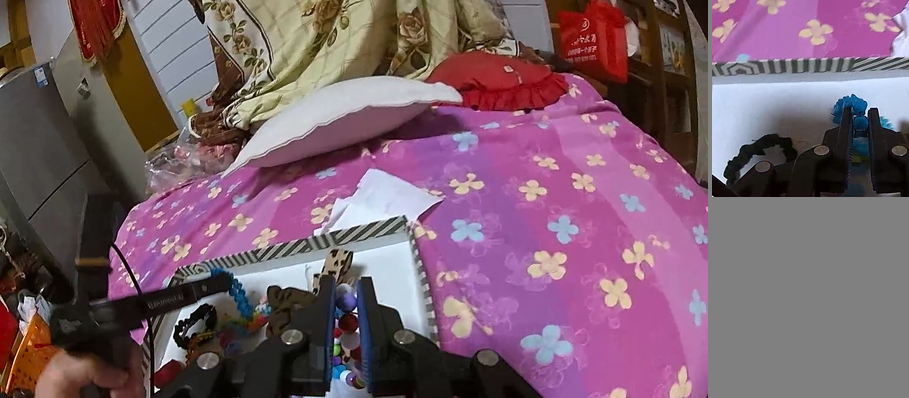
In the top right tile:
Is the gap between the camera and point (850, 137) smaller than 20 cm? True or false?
true
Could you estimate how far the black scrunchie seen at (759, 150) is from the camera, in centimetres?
15.1 cm
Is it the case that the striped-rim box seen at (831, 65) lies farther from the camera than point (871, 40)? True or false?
false
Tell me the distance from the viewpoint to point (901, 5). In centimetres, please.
25.5 cm
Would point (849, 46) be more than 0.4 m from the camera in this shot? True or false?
false
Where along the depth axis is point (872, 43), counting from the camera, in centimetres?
22.0 cm
